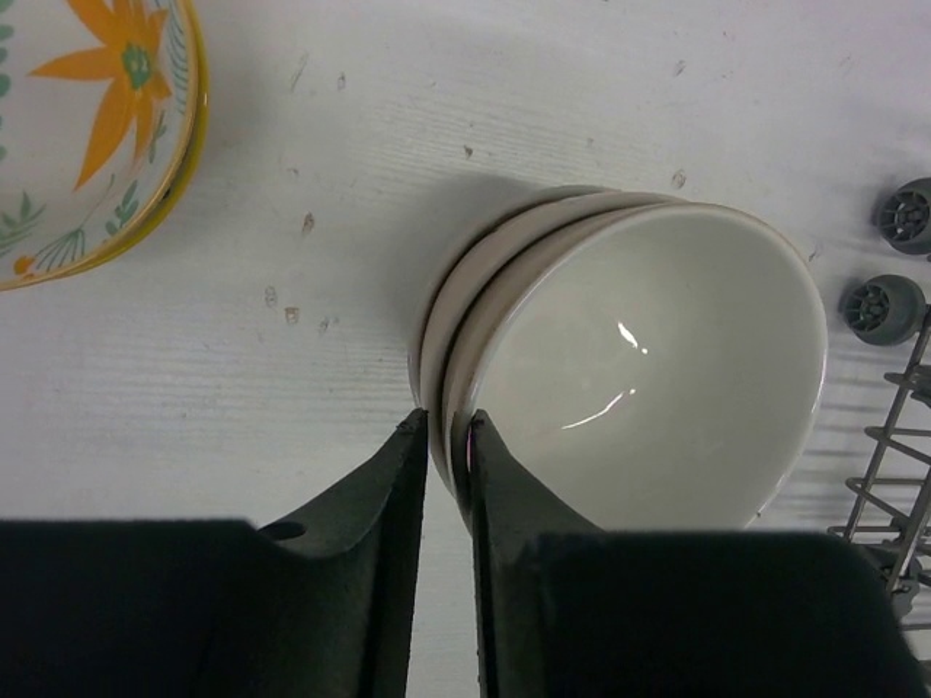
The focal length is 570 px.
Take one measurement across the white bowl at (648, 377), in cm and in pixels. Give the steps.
Real size ≈ 11.0 cm
Edges: (450, 367), (824, 367)
Size in pixels = 824 − 450 = 374 px
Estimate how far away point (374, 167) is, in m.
0.22
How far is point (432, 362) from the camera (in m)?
0.16
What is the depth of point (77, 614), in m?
0.03
